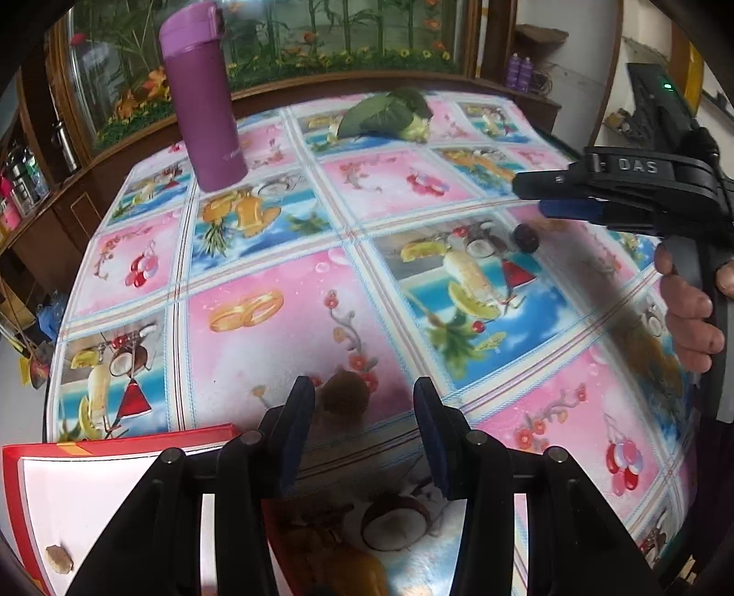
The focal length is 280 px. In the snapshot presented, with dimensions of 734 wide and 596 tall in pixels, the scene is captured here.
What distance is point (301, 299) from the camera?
0.183m

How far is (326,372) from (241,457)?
88 millimetres

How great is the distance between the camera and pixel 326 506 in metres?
0.112

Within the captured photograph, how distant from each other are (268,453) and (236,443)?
1.0 centimetres

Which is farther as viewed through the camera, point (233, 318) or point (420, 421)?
point (233, 318)

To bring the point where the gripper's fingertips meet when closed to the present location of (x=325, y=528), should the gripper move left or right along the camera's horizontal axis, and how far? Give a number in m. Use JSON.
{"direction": "left", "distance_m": 0.018}

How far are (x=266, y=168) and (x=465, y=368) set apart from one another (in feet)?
1.002

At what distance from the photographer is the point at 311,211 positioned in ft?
0.781

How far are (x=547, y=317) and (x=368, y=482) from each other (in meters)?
0.161

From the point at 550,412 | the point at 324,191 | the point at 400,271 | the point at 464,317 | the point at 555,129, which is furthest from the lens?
the point at 555,129

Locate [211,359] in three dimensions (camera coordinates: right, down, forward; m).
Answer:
(-0.095, 0.031, 0.157)

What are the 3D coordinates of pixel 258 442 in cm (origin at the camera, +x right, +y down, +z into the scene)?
(-3.2, 4.0, 7.4)

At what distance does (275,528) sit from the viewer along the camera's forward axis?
0.336 feet

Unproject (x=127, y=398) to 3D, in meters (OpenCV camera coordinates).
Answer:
(-0.163, 0.061, 0.137)

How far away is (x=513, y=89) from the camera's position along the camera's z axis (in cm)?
95.8

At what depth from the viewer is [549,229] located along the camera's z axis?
23.2 centimetres

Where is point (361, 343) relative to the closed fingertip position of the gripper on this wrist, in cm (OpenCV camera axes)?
(-0.1, -1.6, 3.4)

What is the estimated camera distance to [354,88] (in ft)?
2.974

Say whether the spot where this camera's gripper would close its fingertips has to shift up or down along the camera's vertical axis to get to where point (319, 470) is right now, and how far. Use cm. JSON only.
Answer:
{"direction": "down", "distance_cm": 4.5}

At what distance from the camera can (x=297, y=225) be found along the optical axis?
22.7 centimetres

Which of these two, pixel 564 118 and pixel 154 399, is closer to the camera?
pixel 154 399

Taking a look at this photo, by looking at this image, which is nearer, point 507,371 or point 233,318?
point 507,371

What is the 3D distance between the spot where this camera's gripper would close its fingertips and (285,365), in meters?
0.052

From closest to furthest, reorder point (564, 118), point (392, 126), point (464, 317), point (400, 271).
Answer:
point (464, 317)
point (400, 271)
point (392, 126)
point (564, 118)

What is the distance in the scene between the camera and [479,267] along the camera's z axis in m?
0.199

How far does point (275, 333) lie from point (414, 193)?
0.185 metres

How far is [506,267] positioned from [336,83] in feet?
3.697
